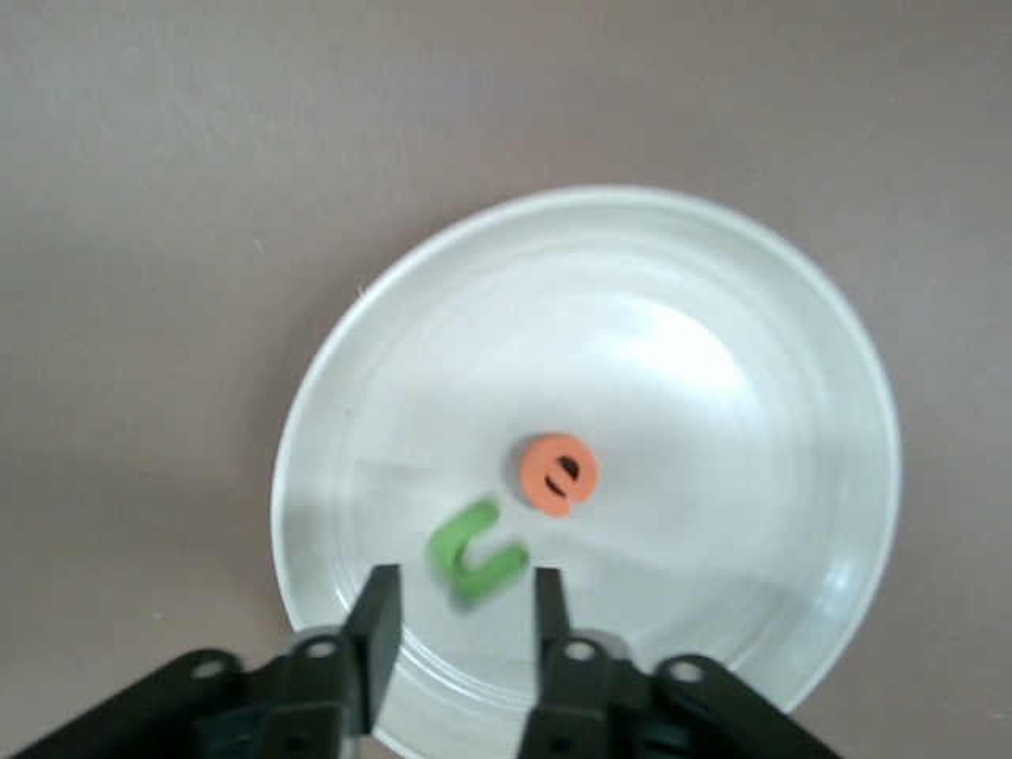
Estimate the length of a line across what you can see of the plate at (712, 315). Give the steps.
Real size ≈ 19.4 cm
Opposite edges: (270, 519), (894, 414)
Size in pixels = √((894 − 270)² + (519 − 414)²) = 633 px
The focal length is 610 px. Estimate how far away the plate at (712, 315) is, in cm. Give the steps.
Distance = focal length × real size / size in pixels = 610 × 19.4 / 633 = 18.7 cm
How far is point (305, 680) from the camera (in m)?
0.108
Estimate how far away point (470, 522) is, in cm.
20.4
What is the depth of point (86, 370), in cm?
19.0
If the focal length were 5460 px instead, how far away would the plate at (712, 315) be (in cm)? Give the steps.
Distance = focal length × real size / size in pixels = 5460 × 19.4 / 633 = 167.3 cm
